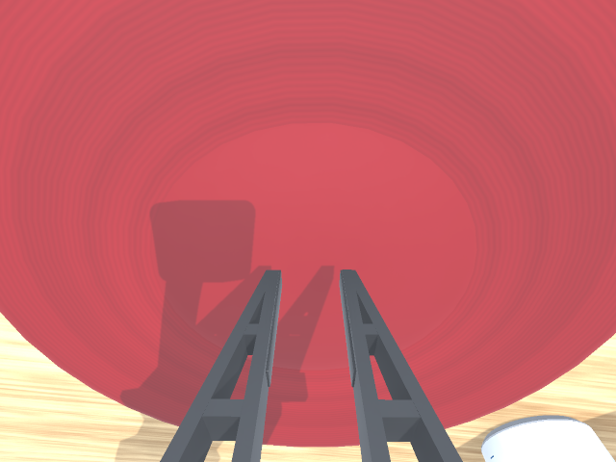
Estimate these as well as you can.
Operator: What distance is the plate near x=309, y=186 from the camera at? Round it. Tell me briefly.
Robot: I'd say 10 cm.
Operator: Estimate the real-world distance between the spot at pixel x=416, y=149 and the plate near x=309, y=186. Round it. Tell me briefly.
Robot: Around 4 cm.
Operator: Report the depth value at the spot at pixel x=201, y=251. Round it. Tell me briefly.
Robot: The depth is 11 cm.
Operator: Judge whether the spot at pixel x=528, y=420 lies more than 9 cm away from the camera.
Robot: yep
Operator: Compare the spot at pixel x=179, y=364 with the spot at pixel x=506, y=191: which one is closer to the camera? Tell me briefly.
Robot: Should be the spot at pixel x=506, y=191.
Operator: Q: distance between the spot at pixel x=528, y=420 and the spot at pixel x=534, y=371? Round it. Tell me briefly.
Robot: It's about 10 cm.
